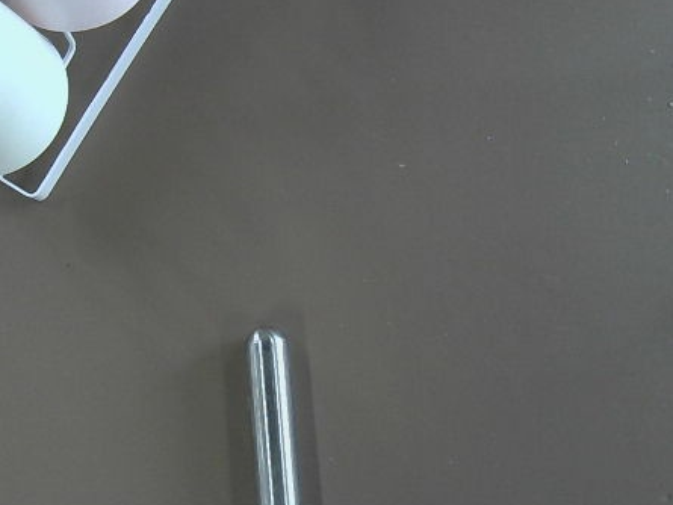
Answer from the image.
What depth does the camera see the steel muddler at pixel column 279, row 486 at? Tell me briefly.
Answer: The steel muddler at pixel column 279, row 486 sits about 0.37 m away.
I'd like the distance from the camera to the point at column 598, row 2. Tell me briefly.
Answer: Roughly 0.42 m from the viewpoint.
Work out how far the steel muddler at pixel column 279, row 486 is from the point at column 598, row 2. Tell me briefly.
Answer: I get 0.32 m.
